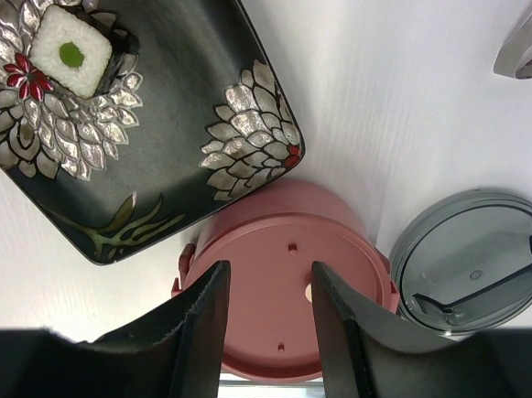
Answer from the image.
The fingertips would come level with the grey top lid at (476,261) after a forward move of 0.090 metres.
The off-center distance of the grey top lid at (476,261) from the gripper centerline is 0.176 metres right.
